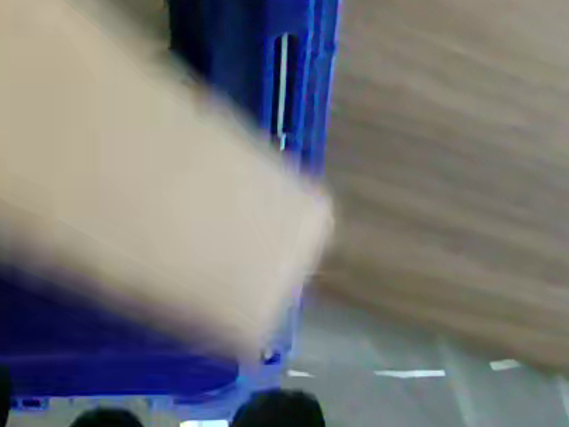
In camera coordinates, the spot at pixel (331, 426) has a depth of 46 centimeters.
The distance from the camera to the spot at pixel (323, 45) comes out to 18 centimeters.
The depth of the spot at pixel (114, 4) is 26 centimeters.
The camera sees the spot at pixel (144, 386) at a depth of 27 centimeters.
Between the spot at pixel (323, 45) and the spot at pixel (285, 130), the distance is 2 centimeters.
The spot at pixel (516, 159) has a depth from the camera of 42 centimeters.
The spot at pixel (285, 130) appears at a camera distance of 19 centimeters.
